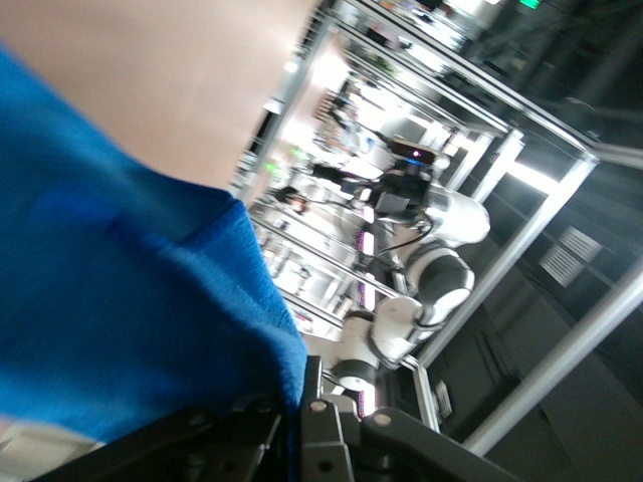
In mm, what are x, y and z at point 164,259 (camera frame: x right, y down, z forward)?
(-77, 7, 186)

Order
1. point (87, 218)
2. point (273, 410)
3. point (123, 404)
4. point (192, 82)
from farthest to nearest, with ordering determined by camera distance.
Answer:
point (192, 82) > point (87, 218) > point (123, 404) > point (273, 410)

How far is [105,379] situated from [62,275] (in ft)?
0.18

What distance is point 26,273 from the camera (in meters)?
0.18

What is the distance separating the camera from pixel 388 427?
0.11m

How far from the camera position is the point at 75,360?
182mm

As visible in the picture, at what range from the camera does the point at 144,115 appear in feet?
2.15

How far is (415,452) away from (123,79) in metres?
0.62

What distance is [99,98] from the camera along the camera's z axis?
1.709ft

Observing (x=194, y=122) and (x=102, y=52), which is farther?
(x=194, y=122)

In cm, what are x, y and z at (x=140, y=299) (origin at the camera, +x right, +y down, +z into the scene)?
(-8.9, 2.6, 18.8)

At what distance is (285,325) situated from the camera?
7.63 inches

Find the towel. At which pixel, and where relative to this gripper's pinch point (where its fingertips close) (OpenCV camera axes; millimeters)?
[121, 322], offset (-88, -25, 23)

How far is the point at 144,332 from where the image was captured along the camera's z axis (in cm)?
18.6

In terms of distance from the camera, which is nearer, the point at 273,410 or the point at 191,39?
the point at 273,410

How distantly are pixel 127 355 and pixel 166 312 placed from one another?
28mm

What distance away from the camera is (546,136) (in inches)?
56.28

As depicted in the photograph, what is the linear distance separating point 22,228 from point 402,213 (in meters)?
0.52
